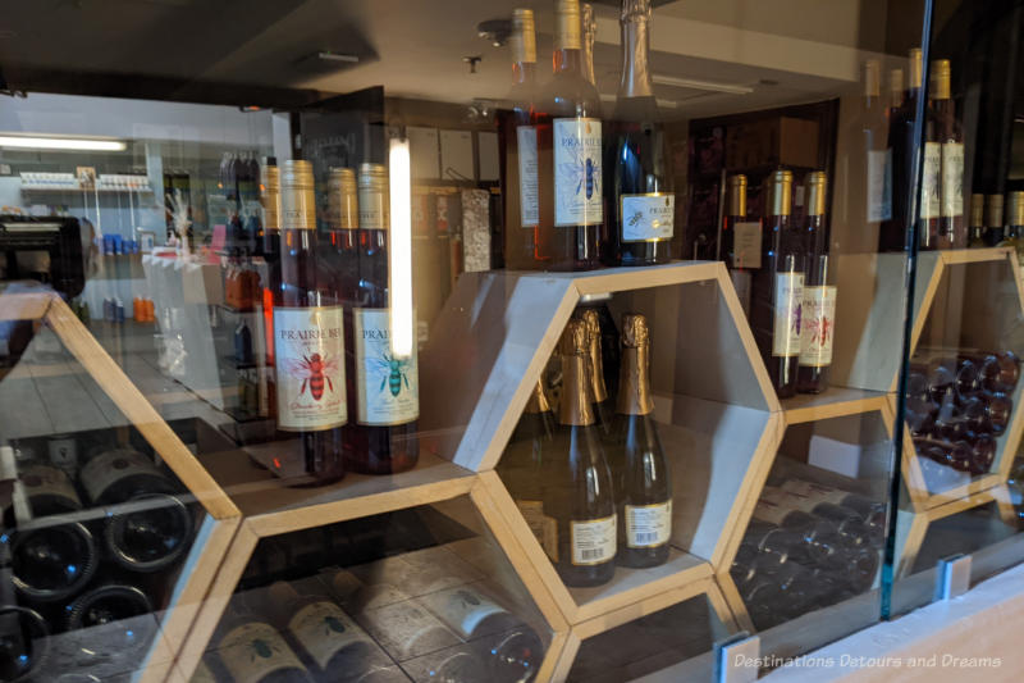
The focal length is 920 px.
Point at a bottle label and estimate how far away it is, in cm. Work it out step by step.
Pixel: (310, 368)
Endpoints: (307, 308), (311, 431)
Size in pixels = √((311 - 307)² + (431 - 308)²) = 123 px
True size ≈ 11.3 cm
Depth = focal length · true size / size in pixels = 920 · 11.3 / 123 = 84.5 cm
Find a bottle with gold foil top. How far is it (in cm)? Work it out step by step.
Pixel: (307, 337)
Endpoints: (292, 160), (318, 483)
Size in pixels = √((318 - 292)² + (483 - 160)²) = 324 px
True size ≈ 30.0 cm
Depth = focal length · true size / size in pixels = 920 · 30.0 / 324 = 85.2 cm
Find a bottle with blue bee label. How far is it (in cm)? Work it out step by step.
Pixel: (380, 349)
Endpoints: (370, 164), (385, 472)
Size in pixels = √((385 - 370)² + (472 - 164)²) = 308 px
True size ≈ 29.5 cm
Depth = focal length · true size / size in pixels = 920 · 29.5 / 308 = 88.1 cm
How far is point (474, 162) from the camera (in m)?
1.029
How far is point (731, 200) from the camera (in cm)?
123.4
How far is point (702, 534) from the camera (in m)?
1.093
